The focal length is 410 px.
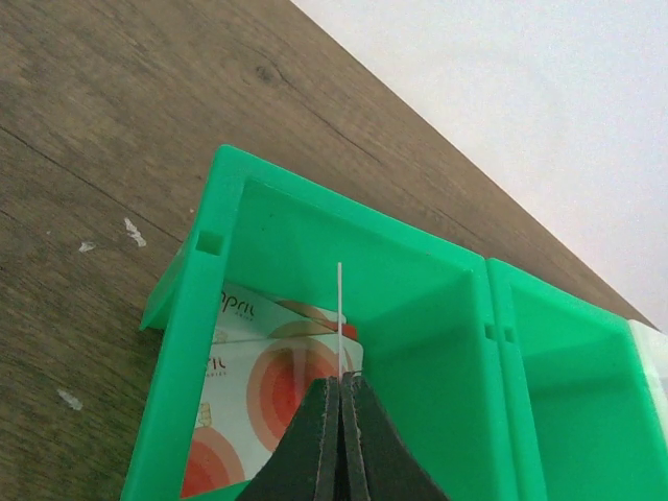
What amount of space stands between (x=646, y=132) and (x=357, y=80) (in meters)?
0.223

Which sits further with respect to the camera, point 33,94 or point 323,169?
point 323,169

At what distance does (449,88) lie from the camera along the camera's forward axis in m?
0.330

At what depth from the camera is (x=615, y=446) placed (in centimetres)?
21.5

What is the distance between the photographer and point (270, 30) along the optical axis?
0.287 meters

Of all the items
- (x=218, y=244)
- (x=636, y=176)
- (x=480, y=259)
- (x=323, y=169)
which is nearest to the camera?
(x=218, y=244)

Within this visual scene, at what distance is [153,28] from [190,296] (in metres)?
0.201

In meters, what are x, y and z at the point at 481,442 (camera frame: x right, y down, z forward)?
(0.050, 0.065, 0.140)

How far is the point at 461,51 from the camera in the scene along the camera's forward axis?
30.6 centimetres

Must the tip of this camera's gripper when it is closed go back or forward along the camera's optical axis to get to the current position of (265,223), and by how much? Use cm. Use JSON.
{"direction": "forward", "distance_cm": 5.2}

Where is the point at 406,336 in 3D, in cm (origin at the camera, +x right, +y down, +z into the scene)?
(3.2, 3.9, 19.2)

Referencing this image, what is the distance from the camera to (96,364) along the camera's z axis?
0.497 ft

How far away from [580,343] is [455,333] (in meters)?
0.122

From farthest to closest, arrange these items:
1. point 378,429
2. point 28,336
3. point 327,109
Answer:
point 327,109 → point 28,336 → point 378,429

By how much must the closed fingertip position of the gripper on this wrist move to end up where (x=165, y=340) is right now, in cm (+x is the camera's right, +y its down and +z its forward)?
(-4.1, -1.4, 0.1)

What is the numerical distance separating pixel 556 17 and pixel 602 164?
0.423 feet

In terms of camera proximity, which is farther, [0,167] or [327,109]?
[327,109]

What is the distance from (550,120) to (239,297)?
0.928 feet

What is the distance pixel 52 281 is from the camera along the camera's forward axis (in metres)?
0.154

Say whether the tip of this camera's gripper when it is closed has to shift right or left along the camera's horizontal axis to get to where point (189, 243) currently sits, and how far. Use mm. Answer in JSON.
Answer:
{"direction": "left", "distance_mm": 41}

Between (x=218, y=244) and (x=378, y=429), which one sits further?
(x=218, y=244)

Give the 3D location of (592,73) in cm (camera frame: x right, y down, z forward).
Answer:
(18.1, -12.9, 28.8)

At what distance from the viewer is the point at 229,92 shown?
24.2cm

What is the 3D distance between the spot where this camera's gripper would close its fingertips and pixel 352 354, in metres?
0.114

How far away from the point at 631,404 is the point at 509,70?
0.779ft

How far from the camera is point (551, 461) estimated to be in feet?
0.776

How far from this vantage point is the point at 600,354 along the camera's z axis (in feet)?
0.762
